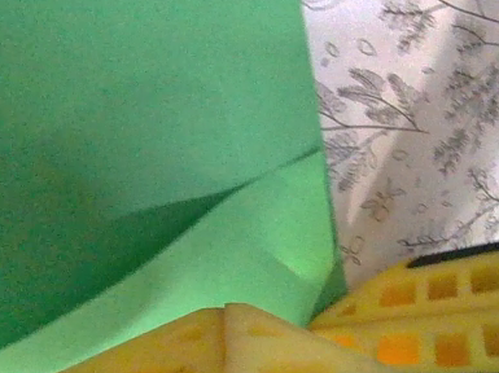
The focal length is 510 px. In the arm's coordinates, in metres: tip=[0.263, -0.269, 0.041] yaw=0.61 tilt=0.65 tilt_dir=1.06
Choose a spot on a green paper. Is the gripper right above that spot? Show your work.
Green paper: pixel (261, 250)
Where the gripper would land: (162, 283)
Offset right in the picture: about 0.029 m
Offset up in the picture: about 0.001 m
Picture right, in the arm's axes = (cos(yaw), sin(yaw)) = (cos(0.61), sin(0.61)) = (0.820, 0.573)
Picture up, in the arm's axes = (-sin(yaw), cos(yaw)) = (-0.573, 0.820)
Move = offset right * picture right + offset up * picture up = 0.029 * (0.820, 0.573) + 0.001 * (-0.573, 0.820) = (0.023, 0.017) m
New position = tip + move = (0.263, -0.269) + (0.023, 0.017) = (0.286, -0.252) m
Distance to move = sqrt(0.023^2 + 0.017^2) = 0.029 m
Lined up (within 0.02 m)? 0.029 >= 0.02, so no
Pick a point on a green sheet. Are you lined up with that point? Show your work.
Green sheet: pixel (51, 52)
Where the gripper would land: (162, 283)
Offset right in the picture: about -0.021 m
Offset up in the picture: about 0.051 m
Picture right, in the arm's axes = (cos(yaw), sin(yaw)) = (cos(0.61), sin(0.61)) = (0.820, 0.573)
Picture up, in the arm's axes = (-sin(yaw), cos(yaw)) = (-0.573, 0.820)
Move = offset right * picture right + offset up * picture up = -0.021 * (0.820, 0.573) + 0.051 * (-0.573, 0.820) = (-0.046, 0.030) m
New position = tip + move = (0.263, -0.269) + (-0.046, 0.030) = (0.217, -0.239) m
Distance to move = sqrt((-0.046)^2 + 0.030^2) = 0.055 m
Lined up (within 0.02 m)? 0.055 >= 0.02, so no
